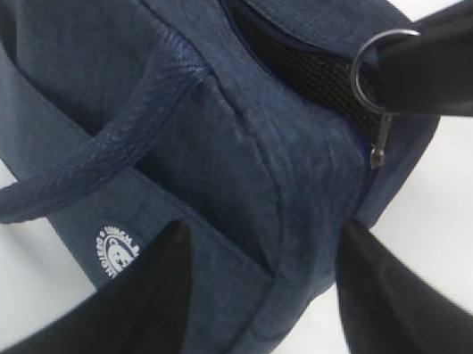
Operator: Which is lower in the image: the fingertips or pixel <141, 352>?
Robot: pixel <141, 352>
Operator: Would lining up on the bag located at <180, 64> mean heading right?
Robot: no
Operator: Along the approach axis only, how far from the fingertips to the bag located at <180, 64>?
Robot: approx. 0.033 meters
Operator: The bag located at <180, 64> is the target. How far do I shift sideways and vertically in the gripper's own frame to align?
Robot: 0.026 meters left, 0.048 meters up
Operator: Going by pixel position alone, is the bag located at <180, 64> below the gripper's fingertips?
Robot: no
